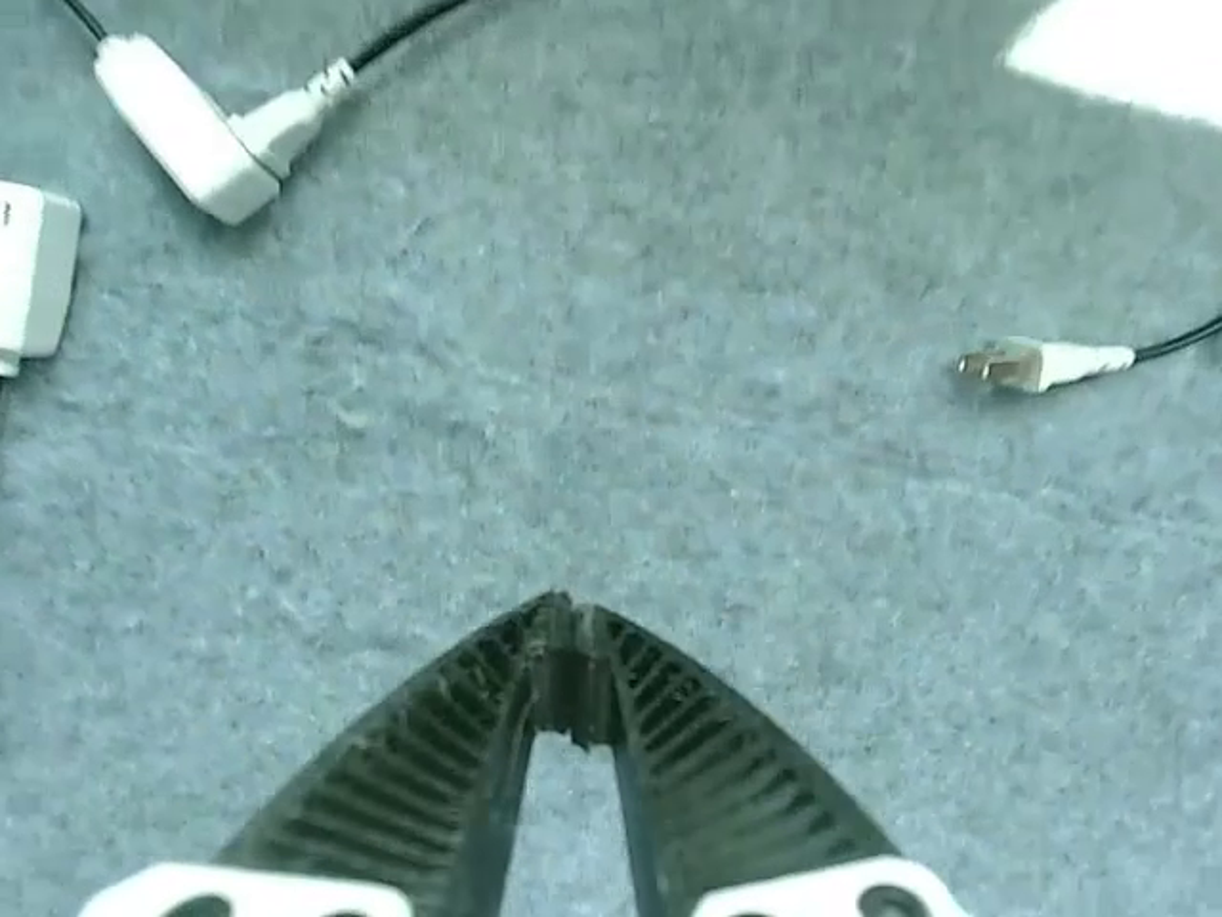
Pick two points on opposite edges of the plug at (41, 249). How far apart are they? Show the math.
Physical size ~ 4.9 cm
Edges: (41, 190), (41, 356)
Size in pixels = 356 - 190 = 166 px
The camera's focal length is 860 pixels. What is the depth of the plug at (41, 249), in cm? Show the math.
Depth = focal length * physical size / size in pixels = 860 * 4.9 / 166 = 25.4 cm
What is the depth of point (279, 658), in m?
0.273
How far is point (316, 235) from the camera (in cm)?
26.8
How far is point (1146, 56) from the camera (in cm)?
27.9
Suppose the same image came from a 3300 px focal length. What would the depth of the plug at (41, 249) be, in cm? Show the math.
Depth = focal length * physical size / size in pixels = 3300 * 4.9 / 166 = 97.4 cm
